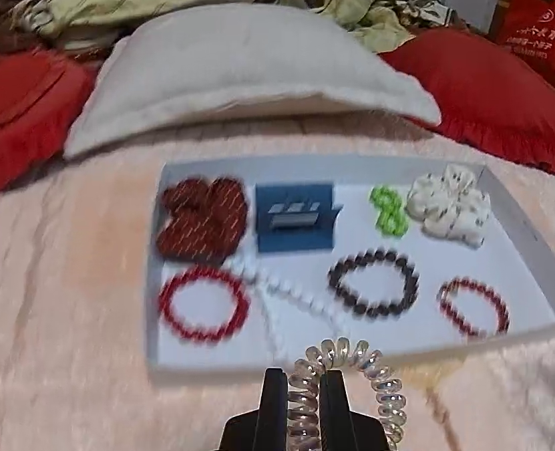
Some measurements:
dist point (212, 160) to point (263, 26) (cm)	20.6
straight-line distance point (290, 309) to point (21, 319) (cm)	20.8
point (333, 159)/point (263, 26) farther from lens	point (263, 26)
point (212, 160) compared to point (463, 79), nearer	point (212, 160)
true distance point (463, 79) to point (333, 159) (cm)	29.9
